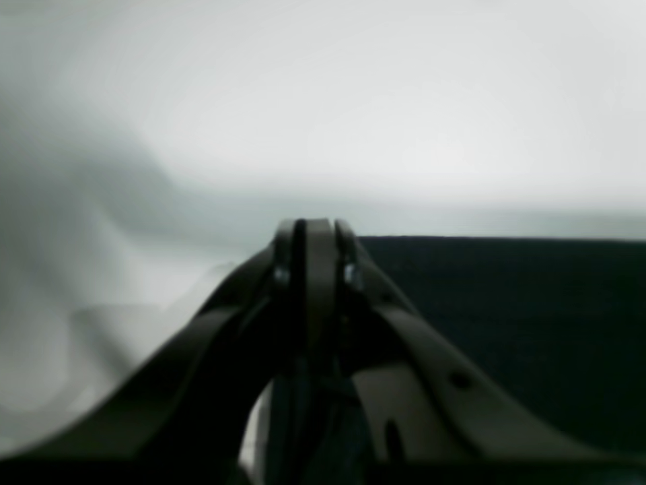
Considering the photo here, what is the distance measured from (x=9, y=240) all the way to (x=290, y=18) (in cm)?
21.4

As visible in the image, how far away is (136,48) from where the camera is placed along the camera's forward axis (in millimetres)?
216

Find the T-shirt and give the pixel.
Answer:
(544,316)

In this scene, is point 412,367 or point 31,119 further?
point 31,119

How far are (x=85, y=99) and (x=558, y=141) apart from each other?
276 mm

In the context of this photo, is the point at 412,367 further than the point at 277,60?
No

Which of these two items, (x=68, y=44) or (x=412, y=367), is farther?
(x=68, y=44)

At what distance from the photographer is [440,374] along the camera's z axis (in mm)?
63

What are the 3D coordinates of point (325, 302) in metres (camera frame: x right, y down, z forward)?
(0.000, 0.016, 0.096)

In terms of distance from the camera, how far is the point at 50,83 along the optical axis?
8.48 inches

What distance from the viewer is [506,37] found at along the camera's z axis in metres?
0.212

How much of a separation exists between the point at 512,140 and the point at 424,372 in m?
0.187

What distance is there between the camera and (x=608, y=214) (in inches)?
8.02

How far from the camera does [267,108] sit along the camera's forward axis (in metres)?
0.213

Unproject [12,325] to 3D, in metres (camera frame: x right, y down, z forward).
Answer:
(-0.186, 0.050, 0.210)

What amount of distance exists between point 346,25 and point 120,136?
0.485 feet

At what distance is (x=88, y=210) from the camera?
0.693 feet

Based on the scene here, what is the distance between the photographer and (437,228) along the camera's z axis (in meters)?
0.207
